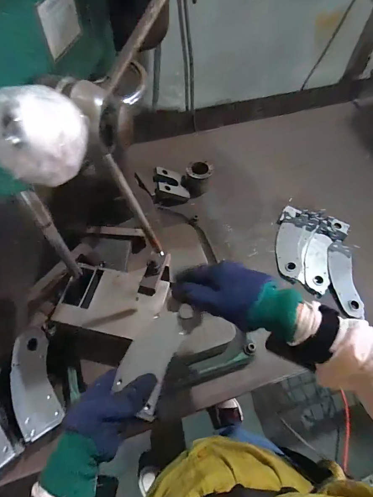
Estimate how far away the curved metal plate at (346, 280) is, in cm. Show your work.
Opposite edges: (334, 242), (353, 318)
Physical size ≈ 19.0 cm
Size in pixels = √((353 - 334)² + (318 - 242)²) = 78 px
Focal length ≈ 290 px
Distance from the camera = focal length × physical size / size in pixels = 290 × 19.0 / 78 = 70.6 cm
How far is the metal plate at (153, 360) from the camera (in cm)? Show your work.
Opposite edges: (177, 314), (138, 416)
Physical size ≈ 14.5 cm
Size in pixels = √((177 - 138)² + (416 - 314)²) = 109 px
Distance from the camera = focal length × physical size / size in pixels = 290 × 14.5 / 109 = 38.6 cm
